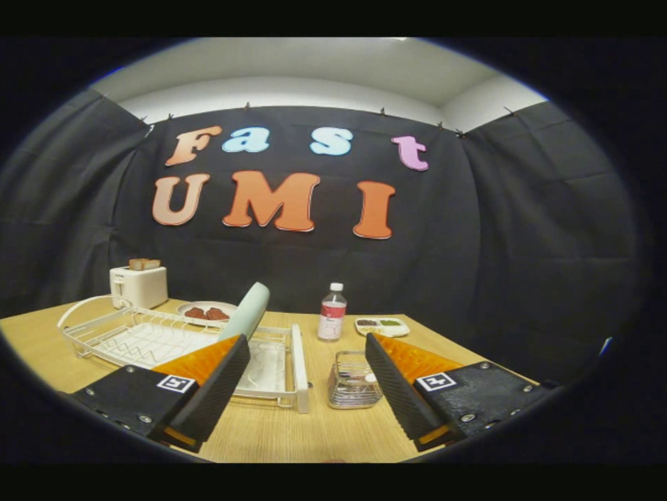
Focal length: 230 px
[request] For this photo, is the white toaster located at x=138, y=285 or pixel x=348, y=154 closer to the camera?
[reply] When the white toaster located at x=138, y=285 and pixel x=348, y=154 are compared by distance to the camera, the closer is the white toaster located at x=138, y=285.
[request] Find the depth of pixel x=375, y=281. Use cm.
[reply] In this image, the depth of pixel x=375, y=281 is roughly 83.0 centimeters.
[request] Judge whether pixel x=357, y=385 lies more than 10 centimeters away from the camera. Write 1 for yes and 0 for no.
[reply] 1
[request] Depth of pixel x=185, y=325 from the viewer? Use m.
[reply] Pixel x=185, y=325 has a depth from the camera of 0.477 meters.
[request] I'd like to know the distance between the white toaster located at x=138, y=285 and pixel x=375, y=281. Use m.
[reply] Going straight from the white toaster located at x=138, y=285 to pixel x=375, y=281 covers 0.798 meters.
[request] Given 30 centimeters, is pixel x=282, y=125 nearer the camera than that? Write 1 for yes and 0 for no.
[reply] 0
